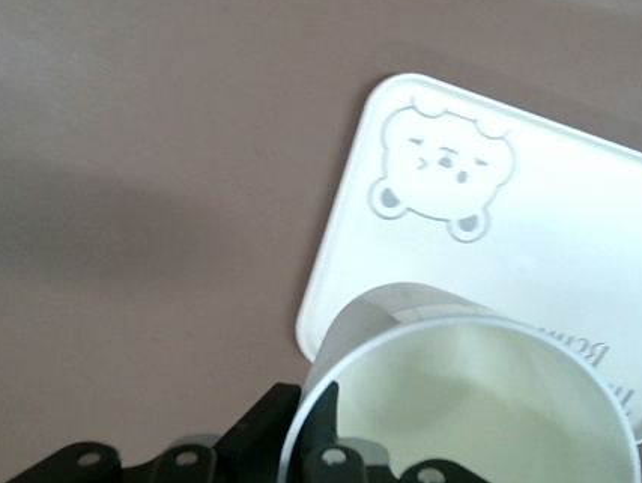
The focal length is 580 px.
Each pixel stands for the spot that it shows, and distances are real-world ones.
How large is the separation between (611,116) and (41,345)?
44.9cm

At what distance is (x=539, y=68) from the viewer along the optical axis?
0.418 m

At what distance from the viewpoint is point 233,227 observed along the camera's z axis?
41.6 centimetres

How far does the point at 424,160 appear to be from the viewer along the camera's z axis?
0.418 m

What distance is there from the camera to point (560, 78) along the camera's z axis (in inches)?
16.57

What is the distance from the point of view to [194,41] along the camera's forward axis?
0.392 metres

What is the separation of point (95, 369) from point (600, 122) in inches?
16.29

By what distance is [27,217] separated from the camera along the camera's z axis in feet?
1.315

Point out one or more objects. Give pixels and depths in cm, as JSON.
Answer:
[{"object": "cup", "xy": [478, 435], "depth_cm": 19.7}]

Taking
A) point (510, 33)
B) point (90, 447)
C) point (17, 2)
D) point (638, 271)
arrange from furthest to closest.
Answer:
point (638, 271)
point (510, 33)
point (17, 2)
point (90, 447)

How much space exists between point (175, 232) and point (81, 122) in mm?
97

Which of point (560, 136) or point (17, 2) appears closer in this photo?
point (17, 2)

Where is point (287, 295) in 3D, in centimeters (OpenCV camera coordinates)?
(-2.4, 3.9, 42.8)

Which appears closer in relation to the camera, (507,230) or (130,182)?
(130,182)

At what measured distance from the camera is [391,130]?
41.2 cm

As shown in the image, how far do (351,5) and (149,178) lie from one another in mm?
185

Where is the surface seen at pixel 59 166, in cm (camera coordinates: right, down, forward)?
(-17.8, -5.2, 39.7)

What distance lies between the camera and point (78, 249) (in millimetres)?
408
